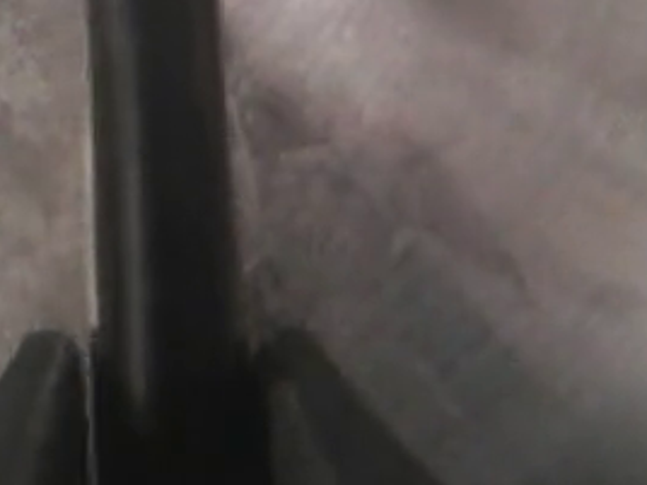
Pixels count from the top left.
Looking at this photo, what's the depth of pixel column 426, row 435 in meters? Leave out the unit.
0.136
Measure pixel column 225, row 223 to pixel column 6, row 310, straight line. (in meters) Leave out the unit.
0.034
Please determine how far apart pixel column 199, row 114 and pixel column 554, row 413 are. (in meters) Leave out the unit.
0.052
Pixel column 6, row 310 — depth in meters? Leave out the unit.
0.134
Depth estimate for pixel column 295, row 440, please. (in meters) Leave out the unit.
0.097
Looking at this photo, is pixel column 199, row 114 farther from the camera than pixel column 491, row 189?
nope
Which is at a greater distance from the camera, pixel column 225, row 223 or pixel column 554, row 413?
pixel column 554, row 413
